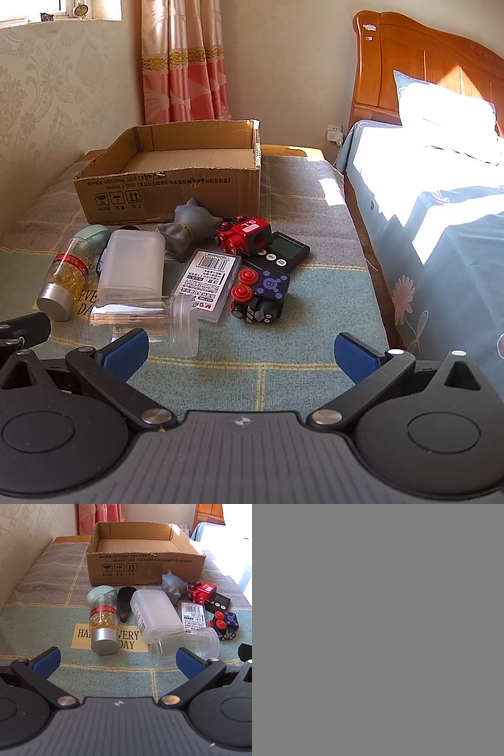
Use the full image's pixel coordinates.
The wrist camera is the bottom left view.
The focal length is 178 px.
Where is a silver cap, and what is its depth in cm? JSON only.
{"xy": [105, 641], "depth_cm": 23.5}
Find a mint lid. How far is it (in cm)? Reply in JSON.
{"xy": [102, 591], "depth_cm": 33.6}
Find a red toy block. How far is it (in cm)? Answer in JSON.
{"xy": [202, 592], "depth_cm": 32.4}
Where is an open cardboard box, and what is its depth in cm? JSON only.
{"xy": [144, 565], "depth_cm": 35.2}
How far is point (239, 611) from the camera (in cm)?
32.9
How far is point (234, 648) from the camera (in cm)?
26.0
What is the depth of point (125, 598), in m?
0.338
